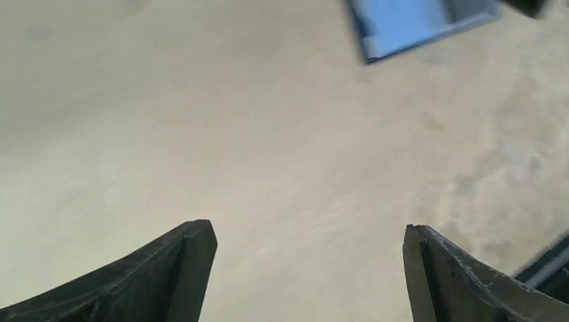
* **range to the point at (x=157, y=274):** 10.4 cm
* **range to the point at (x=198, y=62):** 31.5 cm
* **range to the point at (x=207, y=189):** 32.5 cm
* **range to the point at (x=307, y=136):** 34.7 cm
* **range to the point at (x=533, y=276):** 44.1 cm
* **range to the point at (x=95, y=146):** 29.9 cm
